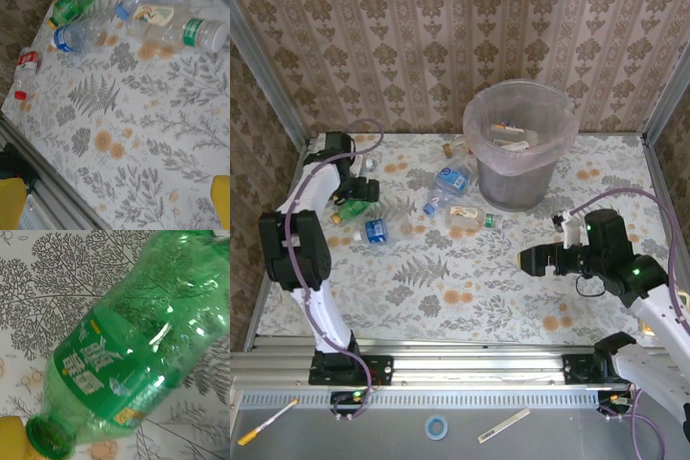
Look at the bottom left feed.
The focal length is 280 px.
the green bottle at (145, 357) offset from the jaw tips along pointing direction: 1.3 in.
